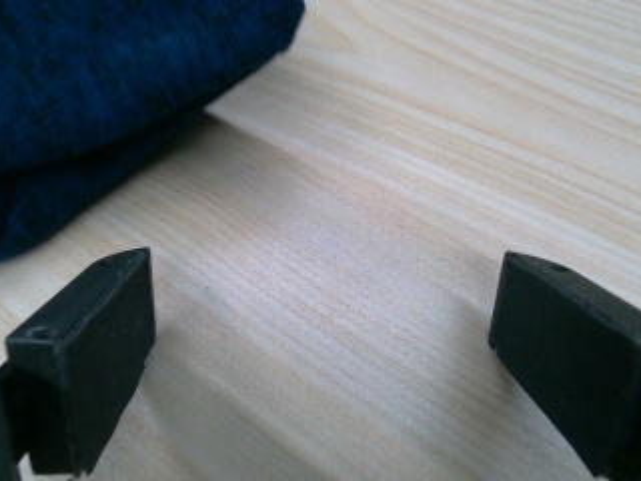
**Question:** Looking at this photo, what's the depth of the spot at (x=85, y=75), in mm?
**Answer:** 98mm.

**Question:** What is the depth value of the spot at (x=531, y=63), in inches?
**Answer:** 6.2in.

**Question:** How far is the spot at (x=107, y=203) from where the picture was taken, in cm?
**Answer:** 11.7cm.

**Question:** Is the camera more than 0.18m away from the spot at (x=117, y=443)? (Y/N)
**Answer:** N.

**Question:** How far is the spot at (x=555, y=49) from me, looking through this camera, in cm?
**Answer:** 16.2cm.

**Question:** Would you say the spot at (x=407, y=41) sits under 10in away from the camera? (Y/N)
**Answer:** Y.

